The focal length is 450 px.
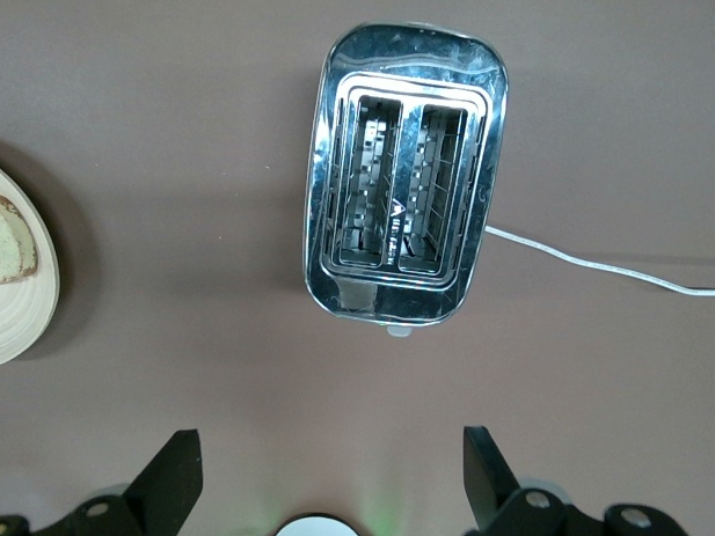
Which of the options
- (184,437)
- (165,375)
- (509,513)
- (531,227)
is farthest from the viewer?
(165,375)

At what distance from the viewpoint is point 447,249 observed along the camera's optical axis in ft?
1.30

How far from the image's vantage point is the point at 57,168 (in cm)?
55.3

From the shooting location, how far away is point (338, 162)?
36.9cm

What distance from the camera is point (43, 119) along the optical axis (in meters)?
0.54

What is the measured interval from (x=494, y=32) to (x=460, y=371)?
42.4cm

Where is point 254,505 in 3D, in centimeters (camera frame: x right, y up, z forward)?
(-16.0, -36.9, 68.9)

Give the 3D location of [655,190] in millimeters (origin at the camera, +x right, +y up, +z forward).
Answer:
(367, 96, 546)

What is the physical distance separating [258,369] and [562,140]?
49.1 cm

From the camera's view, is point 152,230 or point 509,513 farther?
point 152,230

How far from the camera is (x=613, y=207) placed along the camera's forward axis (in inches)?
21.75

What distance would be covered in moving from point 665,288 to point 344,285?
45.5 centimetres

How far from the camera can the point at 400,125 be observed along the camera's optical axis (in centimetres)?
36.6

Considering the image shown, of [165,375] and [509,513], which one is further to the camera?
[165,375]

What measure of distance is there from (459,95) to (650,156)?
0.33 meters

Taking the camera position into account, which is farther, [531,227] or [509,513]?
[531,227]

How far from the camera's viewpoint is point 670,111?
0.52 meters

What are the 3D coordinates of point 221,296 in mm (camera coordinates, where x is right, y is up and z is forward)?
(-179, -39, 595)

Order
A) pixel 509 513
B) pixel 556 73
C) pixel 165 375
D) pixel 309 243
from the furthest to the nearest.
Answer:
1. pixel 165 375
2. pixel 556 73
3. pixel 309 243
4. pixel 509 513

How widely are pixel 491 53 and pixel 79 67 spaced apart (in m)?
0.47

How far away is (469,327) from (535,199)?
0.606ft

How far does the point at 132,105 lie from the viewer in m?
0.53

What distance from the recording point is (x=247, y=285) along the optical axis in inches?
23.21
